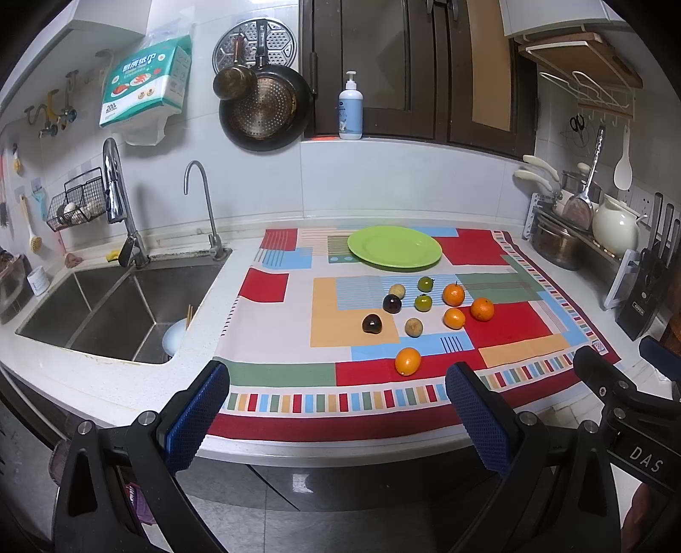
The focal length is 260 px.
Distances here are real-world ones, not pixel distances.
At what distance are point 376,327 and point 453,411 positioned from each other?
161 mm

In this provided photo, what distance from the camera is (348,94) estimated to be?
1.643 feet

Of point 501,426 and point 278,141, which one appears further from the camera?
point 278,141

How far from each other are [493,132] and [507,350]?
0.67 m

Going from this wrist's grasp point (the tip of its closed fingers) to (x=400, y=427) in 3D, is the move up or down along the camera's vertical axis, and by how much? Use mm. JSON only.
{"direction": "down", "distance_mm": 116}

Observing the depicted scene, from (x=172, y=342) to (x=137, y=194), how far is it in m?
0.46

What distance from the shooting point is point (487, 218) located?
27.11 inches

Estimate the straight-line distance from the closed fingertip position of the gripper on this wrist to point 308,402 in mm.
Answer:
181

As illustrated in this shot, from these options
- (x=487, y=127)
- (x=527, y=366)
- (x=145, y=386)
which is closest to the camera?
(x=145, y=386)

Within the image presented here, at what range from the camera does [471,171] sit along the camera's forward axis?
61.0cm

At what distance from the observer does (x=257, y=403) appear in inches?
10.85

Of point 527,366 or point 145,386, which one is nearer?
point 145,386

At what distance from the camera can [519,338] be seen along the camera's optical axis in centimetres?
34.8

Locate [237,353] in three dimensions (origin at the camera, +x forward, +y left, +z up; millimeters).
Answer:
(339, 139, -91)

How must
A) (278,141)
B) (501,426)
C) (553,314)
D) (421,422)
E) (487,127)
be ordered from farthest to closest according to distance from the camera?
(487,127) → (278,141) → (553,314) → (421,422) → (501,426)

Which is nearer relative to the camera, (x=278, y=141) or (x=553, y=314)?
(x=553, y=314)

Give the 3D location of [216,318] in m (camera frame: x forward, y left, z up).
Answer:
(0.402, 0.203, -0.050)

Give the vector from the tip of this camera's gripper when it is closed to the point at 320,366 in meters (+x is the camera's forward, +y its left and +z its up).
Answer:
(0.195, 0.021, -0.066)

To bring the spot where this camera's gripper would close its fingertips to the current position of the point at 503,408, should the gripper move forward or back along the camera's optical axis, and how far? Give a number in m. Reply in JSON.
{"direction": "back", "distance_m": 0.062}

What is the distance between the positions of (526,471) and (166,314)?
2.778ft

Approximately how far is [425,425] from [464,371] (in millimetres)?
199

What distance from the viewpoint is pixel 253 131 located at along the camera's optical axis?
501mm

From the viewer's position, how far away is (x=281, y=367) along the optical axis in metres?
0.32

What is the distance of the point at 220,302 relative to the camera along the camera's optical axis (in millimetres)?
436

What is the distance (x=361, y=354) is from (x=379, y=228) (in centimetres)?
40.9

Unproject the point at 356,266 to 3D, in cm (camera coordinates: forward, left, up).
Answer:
(54.0, -4.0, 4.6)

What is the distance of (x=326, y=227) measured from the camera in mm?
674
